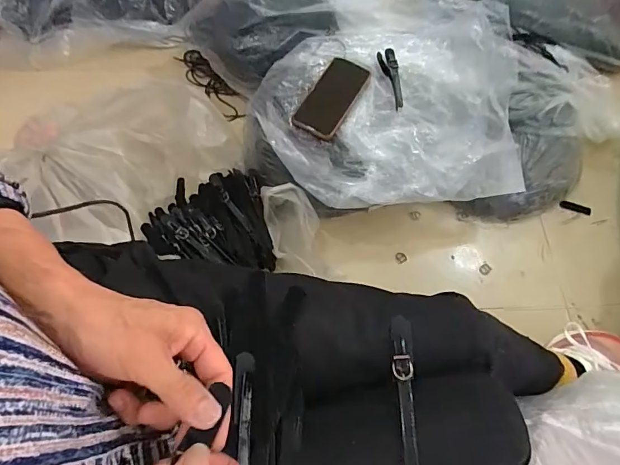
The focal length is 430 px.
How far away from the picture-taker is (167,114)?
0.790 metres

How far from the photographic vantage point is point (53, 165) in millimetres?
737

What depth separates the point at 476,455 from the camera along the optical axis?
1.166 ft

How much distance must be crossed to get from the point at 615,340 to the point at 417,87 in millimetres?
568

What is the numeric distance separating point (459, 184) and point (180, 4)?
776 mm

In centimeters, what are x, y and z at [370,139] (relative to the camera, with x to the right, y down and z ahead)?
(10.0, -15.3, 69.8)

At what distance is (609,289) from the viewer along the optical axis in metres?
0.841

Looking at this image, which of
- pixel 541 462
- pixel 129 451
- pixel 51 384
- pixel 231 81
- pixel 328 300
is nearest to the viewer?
pixel 51 384

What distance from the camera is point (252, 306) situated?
394 millimetres

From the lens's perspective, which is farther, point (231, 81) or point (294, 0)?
point (231, 81)

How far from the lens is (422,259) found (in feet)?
2.720

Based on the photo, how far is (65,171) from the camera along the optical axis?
0.729 meters

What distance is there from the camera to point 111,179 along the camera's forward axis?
0.725 meters

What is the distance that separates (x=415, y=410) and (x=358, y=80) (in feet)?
1.986

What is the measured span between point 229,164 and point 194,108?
11.7cm

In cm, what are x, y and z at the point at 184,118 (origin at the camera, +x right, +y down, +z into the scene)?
(-23.3, -21.2, 78.7)

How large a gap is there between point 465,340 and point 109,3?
1.101m

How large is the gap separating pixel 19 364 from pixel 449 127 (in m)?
0.684

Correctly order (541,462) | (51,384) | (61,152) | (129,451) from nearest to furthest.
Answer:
(51,384), (129,451), (541,462), (61,152)

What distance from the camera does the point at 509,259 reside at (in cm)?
84.2

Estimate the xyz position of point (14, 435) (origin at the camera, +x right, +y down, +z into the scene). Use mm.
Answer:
(-117, 80, 168)

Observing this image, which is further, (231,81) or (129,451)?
(231,81)

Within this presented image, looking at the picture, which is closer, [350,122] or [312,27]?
[350,122]
